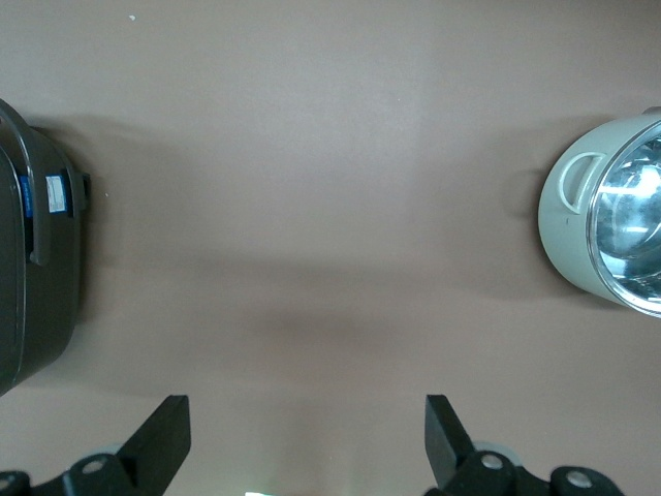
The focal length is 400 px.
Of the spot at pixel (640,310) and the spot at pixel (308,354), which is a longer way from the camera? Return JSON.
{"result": "spot at pixel (308,354)"}
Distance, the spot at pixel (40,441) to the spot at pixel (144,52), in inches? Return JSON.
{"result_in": 25}
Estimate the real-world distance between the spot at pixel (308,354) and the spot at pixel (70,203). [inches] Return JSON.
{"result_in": 15}
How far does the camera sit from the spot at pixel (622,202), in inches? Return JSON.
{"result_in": 21}
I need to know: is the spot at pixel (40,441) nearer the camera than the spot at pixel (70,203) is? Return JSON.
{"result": false}
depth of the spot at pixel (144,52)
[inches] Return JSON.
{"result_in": 21}
